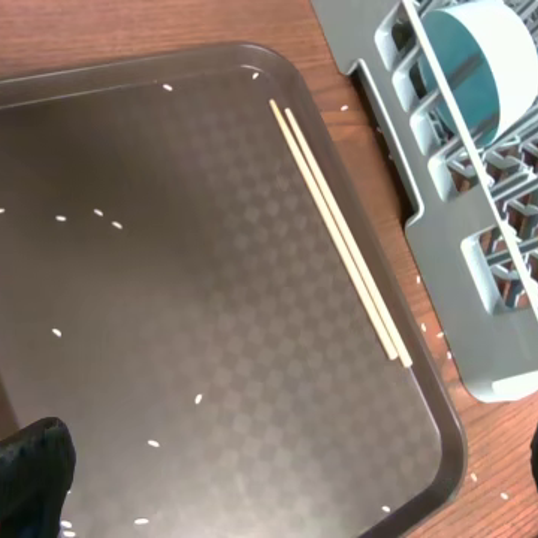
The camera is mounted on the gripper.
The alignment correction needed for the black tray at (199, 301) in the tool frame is 8 cm left and 10 cm down.
